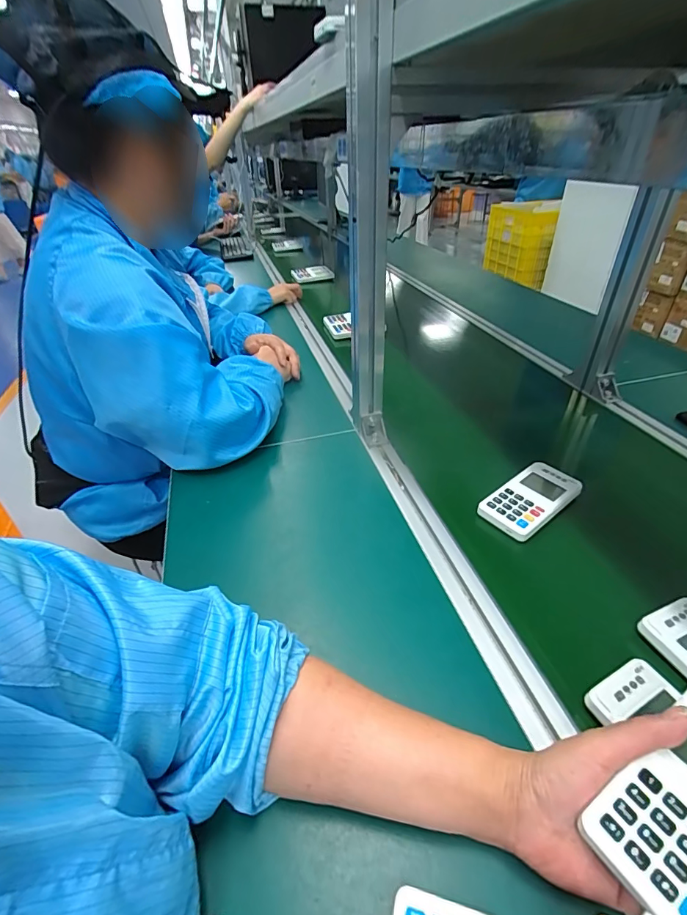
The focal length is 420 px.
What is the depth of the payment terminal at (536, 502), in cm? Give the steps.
Edges: (495, 527), (560, 471)
Physical span ≈ 11.4 cm
Apparent span = √((560 − 495)² + (527 − 471)²) = 86 px
Depth = focal length × physical span ÷ apparent span = 420 × 11.4 ÷ 86 = 55.7 cm
